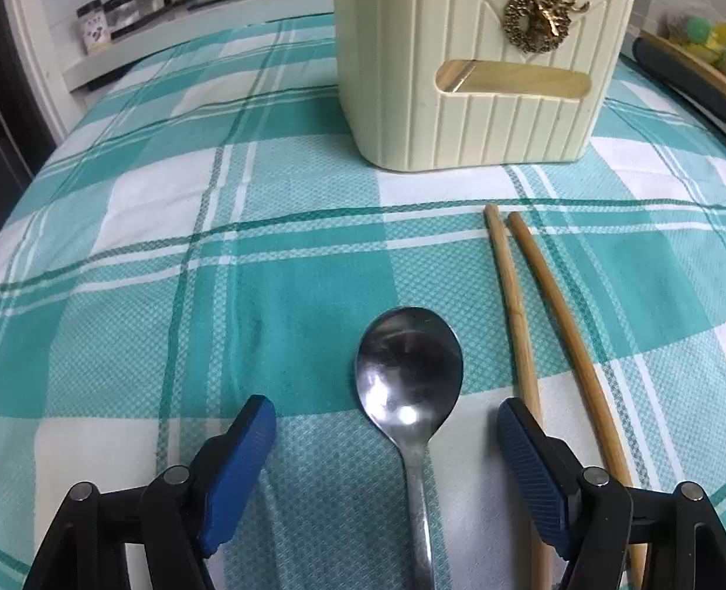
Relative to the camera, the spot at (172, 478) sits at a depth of 70 millimeters.
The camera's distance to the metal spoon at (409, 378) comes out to 108 millimeters.
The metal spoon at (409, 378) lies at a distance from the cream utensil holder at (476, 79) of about 141 millimeters.
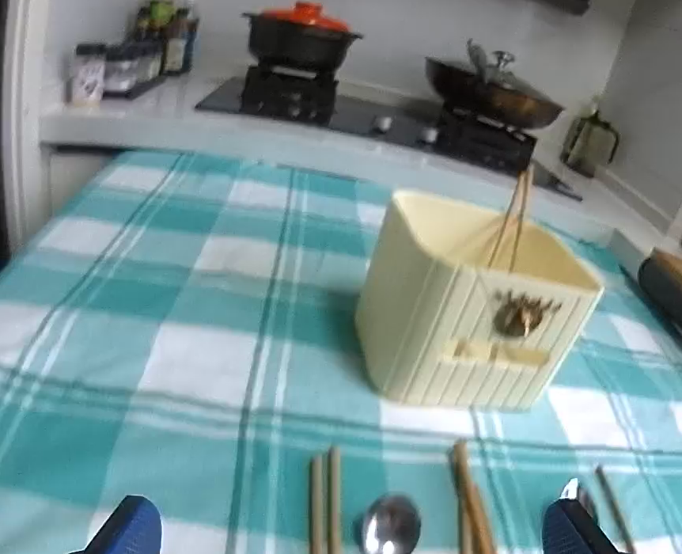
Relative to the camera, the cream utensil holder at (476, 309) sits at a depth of 320 millimeters.
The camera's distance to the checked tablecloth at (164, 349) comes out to 352 millimeters.
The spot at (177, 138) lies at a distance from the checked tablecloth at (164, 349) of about 465 millimeters.
